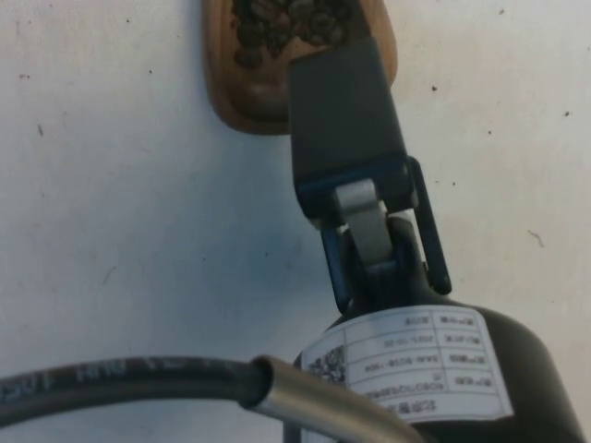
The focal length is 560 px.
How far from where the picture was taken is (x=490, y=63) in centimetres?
24.9

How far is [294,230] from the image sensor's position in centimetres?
29.1

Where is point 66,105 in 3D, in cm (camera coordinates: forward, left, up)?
(24.2, 9.8, 5.4)

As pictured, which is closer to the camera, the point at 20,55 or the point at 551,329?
the point at 20,55

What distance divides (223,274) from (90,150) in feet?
0.31

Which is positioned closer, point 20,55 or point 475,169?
point 20,55

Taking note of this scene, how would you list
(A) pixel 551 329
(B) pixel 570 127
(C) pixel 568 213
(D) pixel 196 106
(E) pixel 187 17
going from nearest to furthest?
(E) pixel 187 17 < (D) pixel 196 106 < (B) pixel 570 127 < (C) pixel 568 213 < (A) pixel 551 329

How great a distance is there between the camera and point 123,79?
0.779ft

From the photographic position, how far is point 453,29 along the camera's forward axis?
9.41 inches

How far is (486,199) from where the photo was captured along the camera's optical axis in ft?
0.96

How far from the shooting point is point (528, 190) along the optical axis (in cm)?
29.1

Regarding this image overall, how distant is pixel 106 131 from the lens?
0.25 m

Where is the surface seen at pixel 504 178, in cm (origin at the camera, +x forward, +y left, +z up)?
(28.5, -10.4, 2.7)

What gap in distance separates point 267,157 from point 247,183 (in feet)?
0.06

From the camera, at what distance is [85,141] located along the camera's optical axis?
0.825ft

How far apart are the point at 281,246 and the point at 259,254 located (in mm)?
12

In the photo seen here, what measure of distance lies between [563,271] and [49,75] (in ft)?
0.94

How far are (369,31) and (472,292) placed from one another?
17.3 centimetres

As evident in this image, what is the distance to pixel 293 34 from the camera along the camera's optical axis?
22.8 centimetres

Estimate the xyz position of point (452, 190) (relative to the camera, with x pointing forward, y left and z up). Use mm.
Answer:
(286, -79, 21)

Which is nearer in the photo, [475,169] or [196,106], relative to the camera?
[196,106]

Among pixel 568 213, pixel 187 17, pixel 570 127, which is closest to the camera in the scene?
pixel 187 17

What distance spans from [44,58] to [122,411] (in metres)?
0.22
